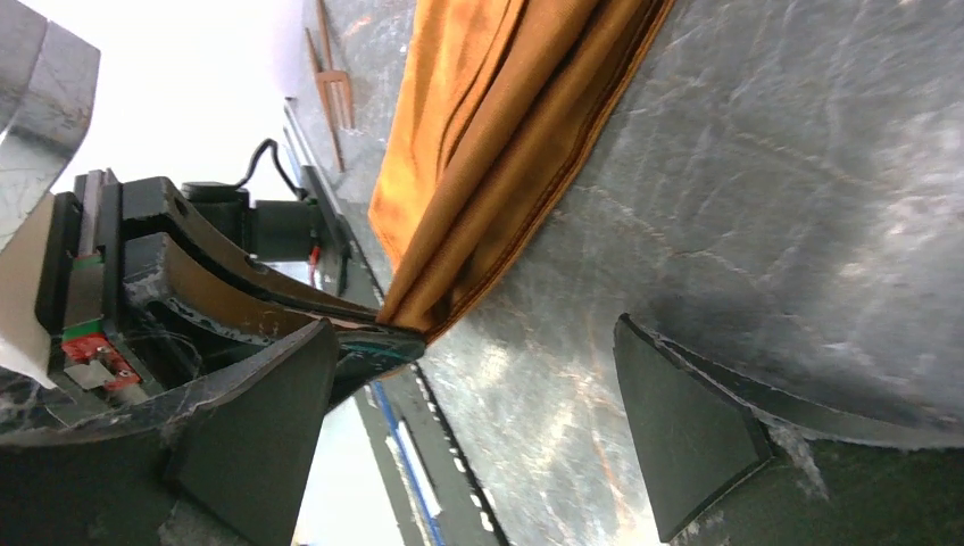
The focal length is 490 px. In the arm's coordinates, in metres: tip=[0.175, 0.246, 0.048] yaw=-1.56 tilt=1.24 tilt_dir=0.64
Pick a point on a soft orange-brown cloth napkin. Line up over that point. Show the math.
Soft orange-brown cloth napkin: pixel (520, 67)
Where the gripper would land: (582, 321)
Gap right in the picture: about 0.002 m
Gap up in the picture: about 0.081 m
Picture right, in the arm's axes = (cos(yaw), sin(yaw)) = (cos(-1.56), sin(-1.56)) = (0.011, -1.000)
Picture up, in the arm's axes = (-sin(yaw), cos(yaw)) = (1.000, 0.011)
Move = gap right * picture right + gap up * picture up = 0.002 * (0.011, -1.000) + 0.081 * (1.000, 0.011) = (0.081, -0.001) m
Target = tip + move = (0.175, 0.246) + (0.081, -0.001) = (0.256, 0.245) m
Length of the move = sqrt(0.081^2 + (-0.001)^2) = 0.081 m
Lined up already (within 0.02 m)? 0.081 >= 0.02, so no
